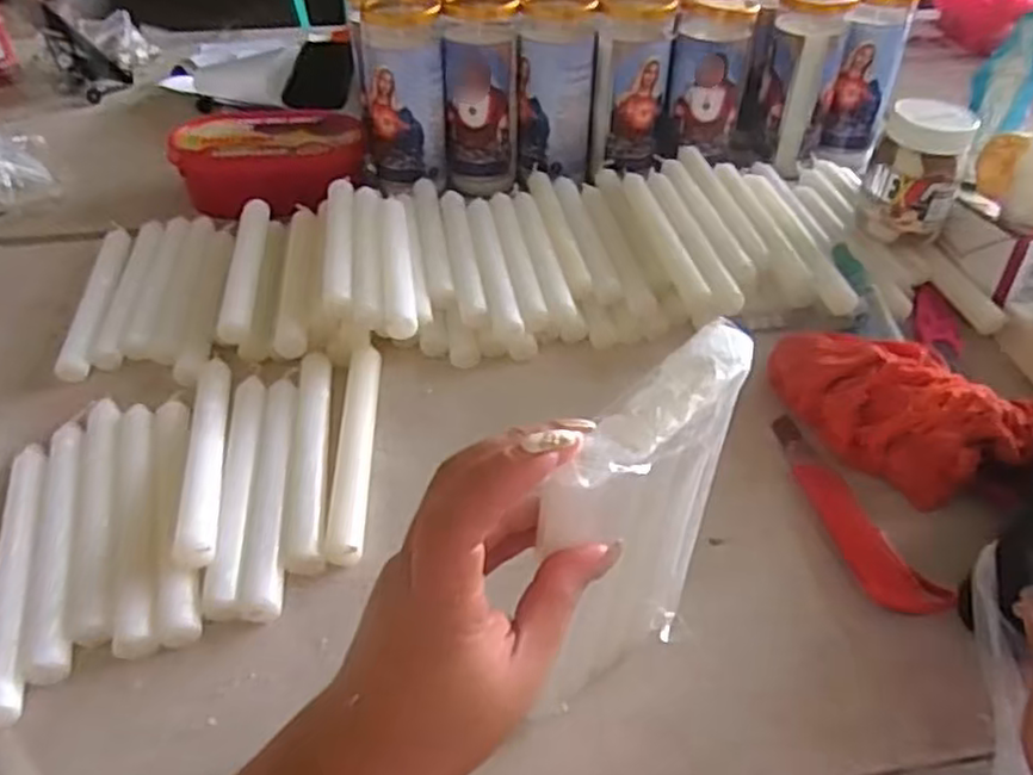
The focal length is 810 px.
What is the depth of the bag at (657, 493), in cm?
37.0
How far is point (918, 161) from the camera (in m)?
0.64
